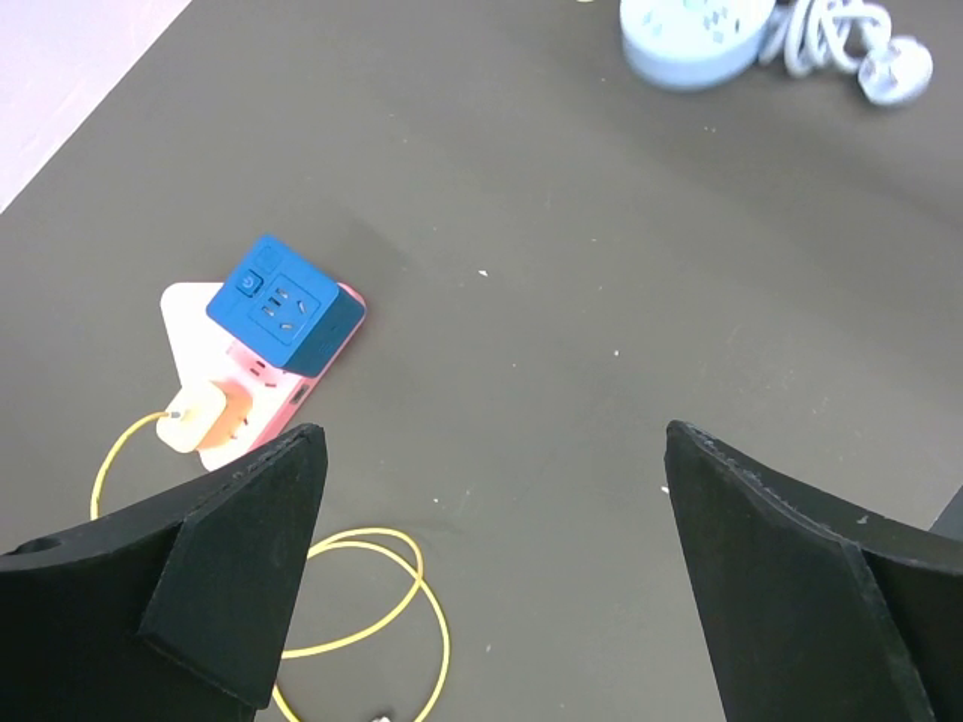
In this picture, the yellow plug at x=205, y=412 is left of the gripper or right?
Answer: Left.
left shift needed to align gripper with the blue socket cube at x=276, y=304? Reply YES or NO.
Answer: YES.
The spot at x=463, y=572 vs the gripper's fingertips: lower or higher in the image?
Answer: Lower.
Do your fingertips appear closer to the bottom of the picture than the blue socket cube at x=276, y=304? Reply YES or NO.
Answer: YES.
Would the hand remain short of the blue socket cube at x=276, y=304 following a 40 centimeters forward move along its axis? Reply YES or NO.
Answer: NO.
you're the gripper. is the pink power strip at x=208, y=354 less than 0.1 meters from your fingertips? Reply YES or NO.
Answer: NO.
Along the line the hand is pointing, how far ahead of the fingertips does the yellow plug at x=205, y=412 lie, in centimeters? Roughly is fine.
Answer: 11 centimeters.
